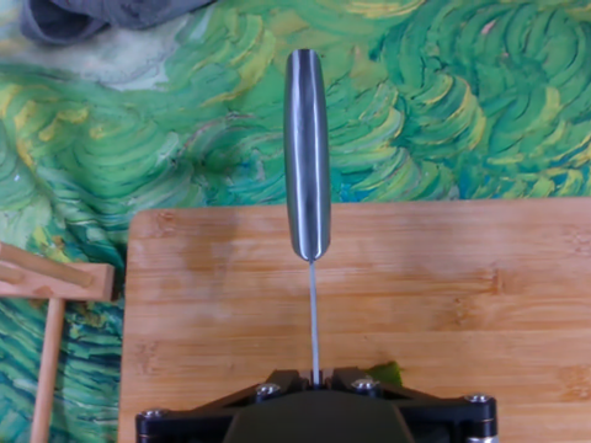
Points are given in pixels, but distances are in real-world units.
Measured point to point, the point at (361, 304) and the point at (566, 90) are 0.200 metres apart.
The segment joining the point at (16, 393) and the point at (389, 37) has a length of 0.330 metres.
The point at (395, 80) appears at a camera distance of 0.375 metres.
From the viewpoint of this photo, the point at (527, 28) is 0.377 metres away.
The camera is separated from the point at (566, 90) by 0.364 metres.
